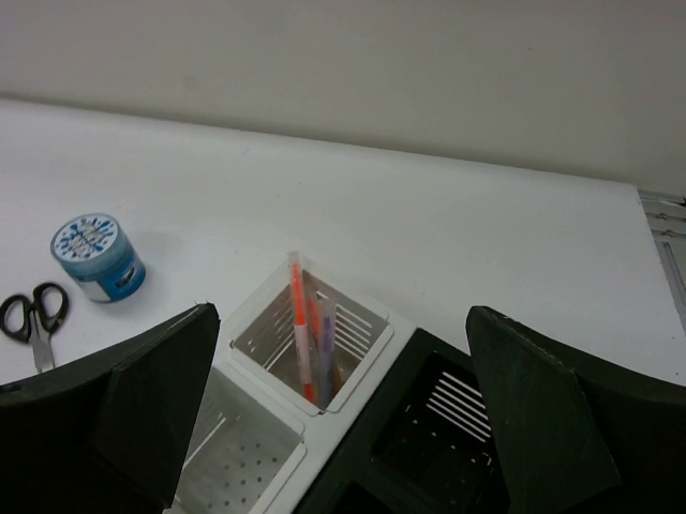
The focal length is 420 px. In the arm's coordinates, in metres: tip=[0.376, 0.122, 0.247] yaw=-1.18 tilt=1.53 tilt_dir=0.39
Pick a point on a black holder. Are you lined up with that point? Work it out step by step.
Black holder: at (429, 428)
Where the gripper would land if lowered straight down: (338, 421)
Offset right in the picture ≈ 0.074 m
Offset up in the picture ≈ 0.028 m
Picture right, in the arm's axes = (cos(yaw), sin(yaw)) = (cos(-1.18), sin(-1.18)) = (0.381, -0.925)
Picture up, in the arm's axes = (-sin(yaw), cos(yaw)) = (0.925, 0.381)
Move = offset right · picture right + offset up · picture up = 0.074 · (0.381, -0.925) + 0.028 · (0.925, 0.381) = (0.054, -0.058) m
Goal = tip + move = (0.376, 0.122) + (0.054, -0.058) = (0.430, 0.064) m
Distance to move = √(0.054² + (-0.058)²) = 0.079 m
Lined up (within 0.02 m)? 0.079 ≥ 0.02, so no
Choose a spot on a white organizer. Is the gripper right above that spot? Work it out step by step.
White organizer: at (241, 439)
Where the gripper would land if lowered straight down: (338, 421)
Offset right in the picture ≈ -0.077 m
Offset up in the picture ≈ 0.017 m, ignoring height (the point only appears below the landing spot because of the viewpoint)
Picture right, in the arm's axes = (cos(yaw), sin(yaw)) = (cos(-1.18), sin(-1.18)) = (0.381, -0.925)
Picture up, in the arm's axes = (-sin(yaw), cos(yaw)) = (0.925, 0.381)
Move = offset right · picture right + offset up · picture up = -0.077 · (0.381, -0.925) + 0.017 · (0.925, 0.381) = (-0.014, 0.078) m
Goal = tip + move = (0.376, 0.122) + (-0.014, 0.078) = (0.362, 0.200) m
Distance to move = √((-0.014)² + 0.078²) = 0.079 m
Lined up (within 0.02 m)? 0.079 ≥ 0.02, so no
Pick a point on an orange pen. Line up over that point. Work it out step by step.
Orange pen: at (297, 332)
Where the gripper would land if lowered straight down: (338, 421)
Offset right in the picture ≈ -0.030 m
Offset up in the picture ≈ 0.069 m
Picture right, in the arm's axes = (cos(yaw), sin(yaw)) = (cos(-1.18), sin(-1.18)) = (0.381, -0.925)
Picture up, in the arm's axes = (-sin(yaw), cos(yaw)) = (0.925, 0.381)
Move = offset right · picture right + offset up · picture up = -0.030 · (0.381, -0.925) + 0.069 · (0.925, 0.381) = (0.052, 0.054) m
Goal = tip + move = (0.376, 0.122) + (0.052, 0.054) = (0.428, 0.176) m
Distance to move = √(0.052² + 0.054²) = 0.075 m
Lined up before the move (within 0.02 m)? 0.075 ≥ 0.02, so no
